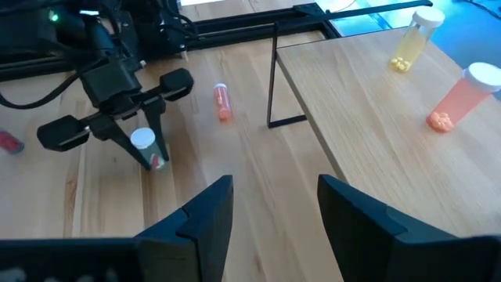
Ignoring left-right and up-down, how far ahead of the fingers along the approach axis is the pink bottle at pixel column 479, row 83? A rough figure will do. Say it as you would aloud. Ten centimetres
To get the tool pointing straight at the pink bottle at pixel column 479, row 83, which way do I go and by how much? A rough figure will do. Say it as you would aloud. Sixteen centimetres right and three centimetres up
